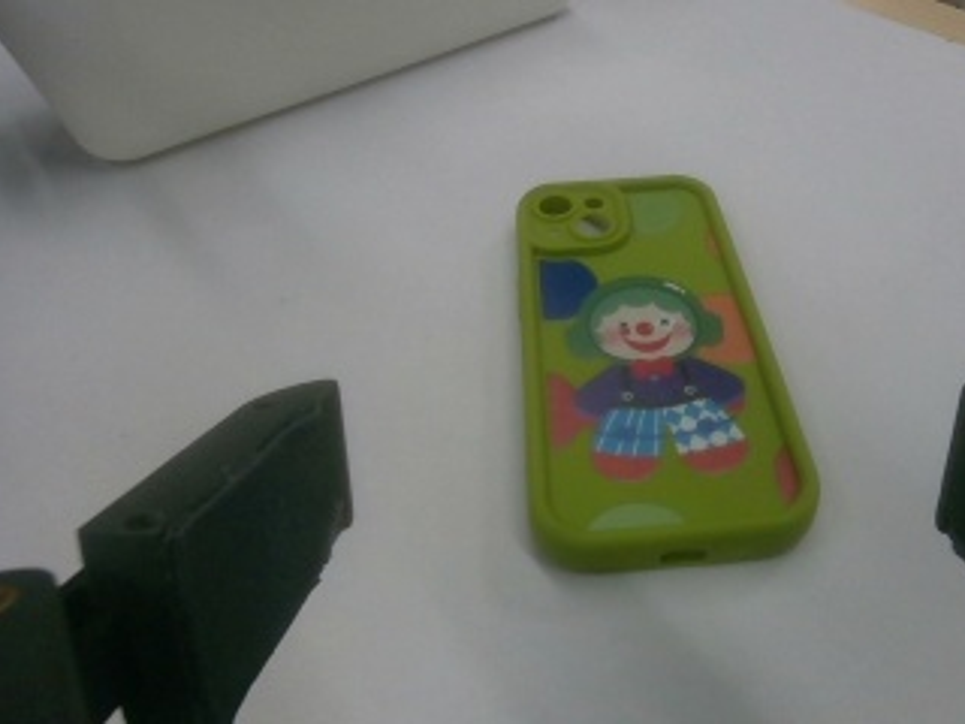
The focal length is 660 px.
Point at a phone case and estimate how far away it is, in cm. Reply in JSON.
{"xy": [673, 475], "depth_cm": 16.9}
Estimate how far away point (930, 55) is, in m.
0.34
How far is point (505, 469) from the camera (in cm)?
18.6
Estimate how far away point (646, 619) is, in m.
0.16
